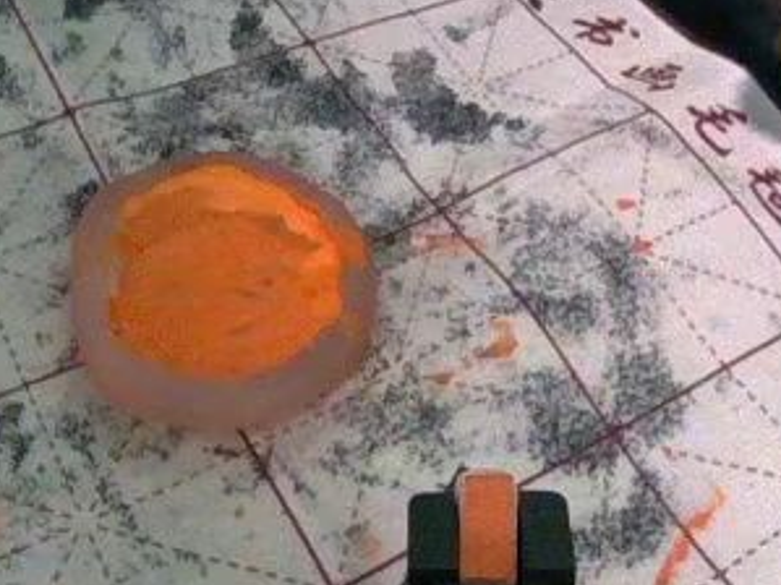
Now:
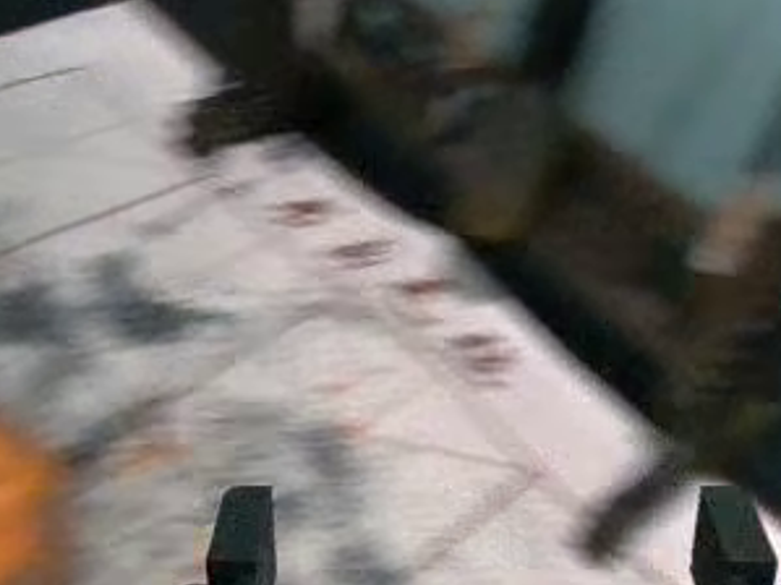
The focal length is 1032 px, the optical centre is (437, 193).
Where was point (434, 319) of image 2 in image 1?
[726, 149]
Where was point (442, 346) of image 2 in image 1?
[733, 176]
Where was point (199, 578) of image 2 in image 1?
[488, 360]
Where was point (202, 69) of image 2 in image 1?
out of view
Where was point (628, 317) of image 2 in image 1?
out of view
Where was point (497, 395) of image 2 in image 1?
out of view
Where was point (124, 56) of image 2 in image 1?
out of view
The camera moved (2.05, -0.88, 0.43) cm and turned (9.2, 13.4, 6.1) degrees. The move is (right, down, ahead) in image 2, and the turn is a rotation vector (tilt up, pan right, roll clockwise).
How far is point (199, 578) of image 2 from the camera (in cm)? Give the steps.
Match in image 1: (488, 360)
Lens distortion: small
With the camera's turn undone = (488, 360) rotated by (-9.2, -13.4, -6.1) degrees = (269, 547)
Parallax in x = 269 - 199 = 70 px
Pixels from centre = 269 - 437 = -168 px
Depth = (focal length × move right - pixels from centre × move ahead) / parallax = (1032 × 2.05 - (-168) × 0.43) / 70 = (2115.6 - (-72.24)) / 70 = 2187.84 / 70 = 31.3 cm
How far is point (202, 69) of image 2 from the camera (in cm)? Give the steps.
Match in image 1: out of view, so can't triangulate
Depth ≈ 52.3 cm
